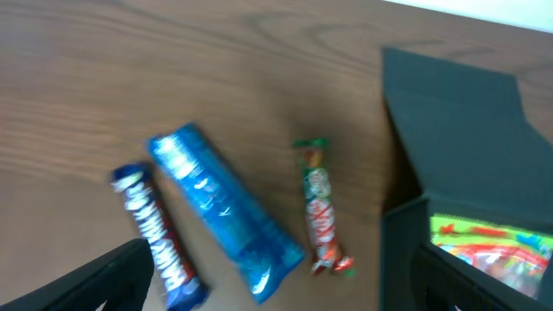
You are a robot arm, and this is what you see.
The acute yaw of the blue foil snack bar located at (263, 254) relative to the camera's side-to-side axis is 47°.
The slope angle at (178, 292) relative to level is 12°.
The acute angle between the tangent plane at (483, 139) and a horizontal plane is 27°.
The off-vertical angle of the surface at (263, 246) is 76°.
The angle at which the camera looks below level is 66°.
